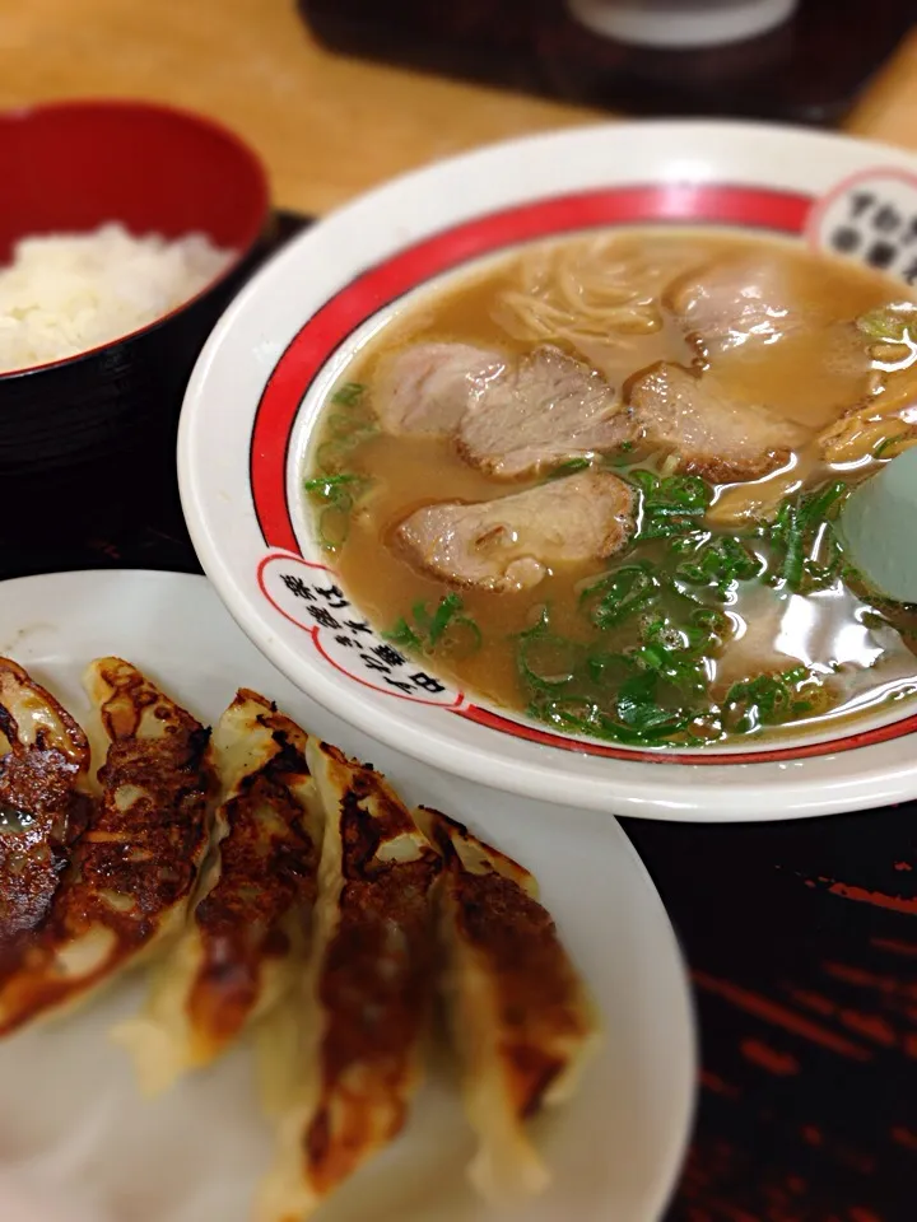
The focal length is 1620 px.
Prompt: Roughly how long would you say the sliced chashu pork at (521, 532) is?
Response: 4.9 centimeters.

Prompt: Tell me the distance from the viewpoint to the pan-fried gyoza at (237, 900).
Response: 30.8 centimeters.

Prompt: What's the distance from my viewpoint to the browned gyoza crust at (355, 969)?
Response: 29.6 centimeters.

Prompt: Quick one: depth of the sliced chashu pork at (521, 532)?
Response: 34.7 centimeters.

